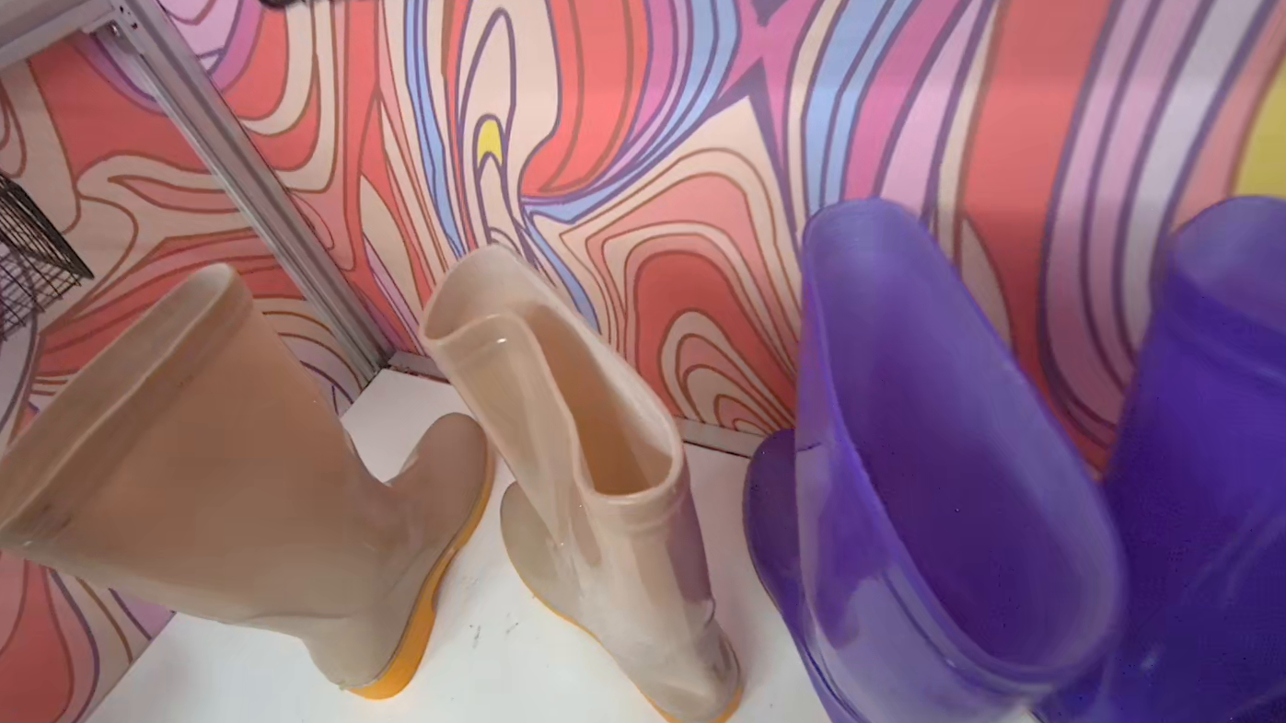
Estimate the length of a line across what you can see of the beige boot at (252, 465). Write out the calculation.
Actual size ≈ 27.1 cm
Edge pixels: (66, 387), (456, 551)
Size in the image = √((456 - 66)² + (551 - 387)²) = 423 px
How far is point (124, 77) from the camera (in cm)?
52.2
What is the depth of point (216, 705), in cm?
50.4
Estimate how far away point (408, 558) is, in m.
0.467
